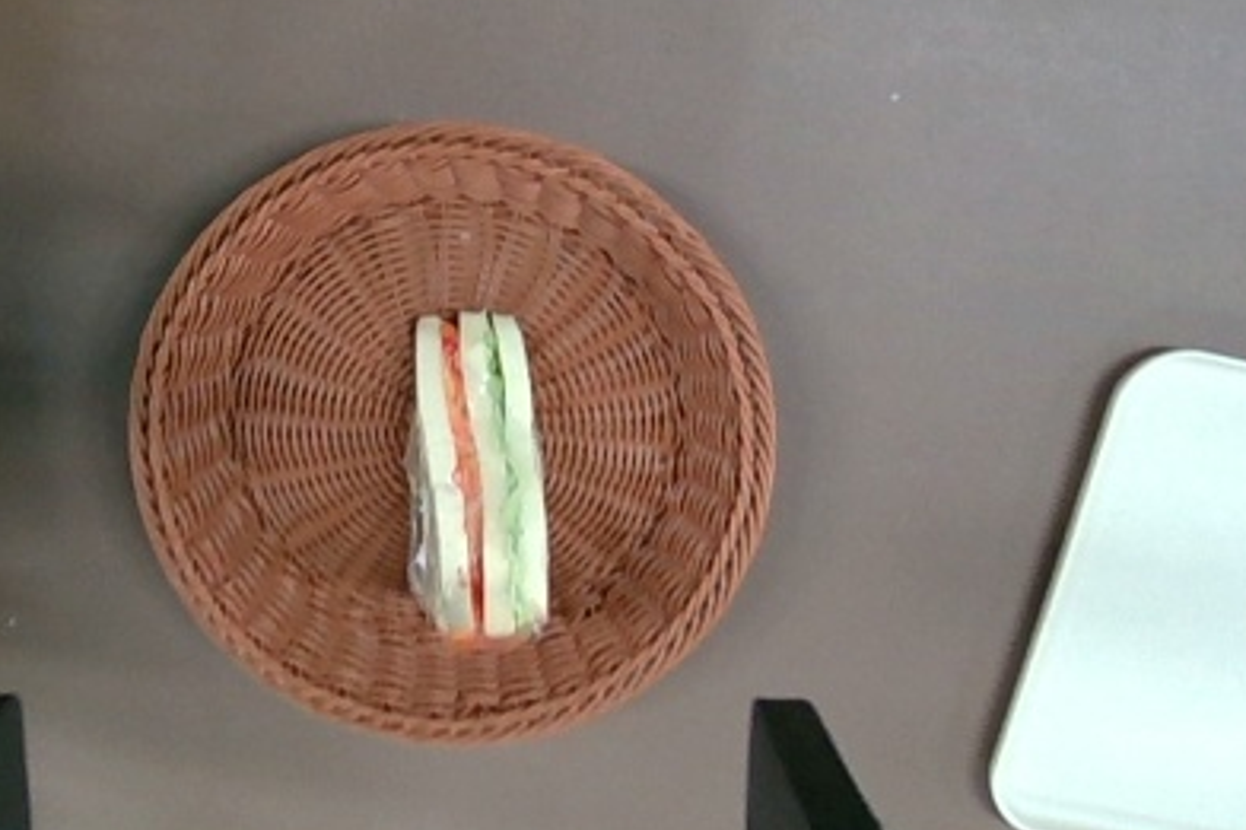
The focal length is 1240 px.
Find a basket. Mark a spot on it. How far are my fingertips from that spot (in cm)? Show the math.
Where the fingertips would meet: at (396, 717), depth ≈ 16.3 cm
Basket: at (243, 500), depth ≈ 60.8 cm
Ahead = object depth - fingertip depth = 60.8 - 16.3 = 44.5 cm
Right of the fingertips ≈ -10.9 cm
Down from the fingertips ≈ 3.6 cm
Distance = sqrt(ahead^2 + right^2 + down^2) = sqrt(44.5^2 + (-10.9)^2 + 3.6^2) = 46.0 cm
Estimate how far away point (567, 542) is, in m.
0.607
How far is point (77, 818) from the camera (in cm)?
66.7
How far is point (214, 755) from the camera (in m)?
0.656
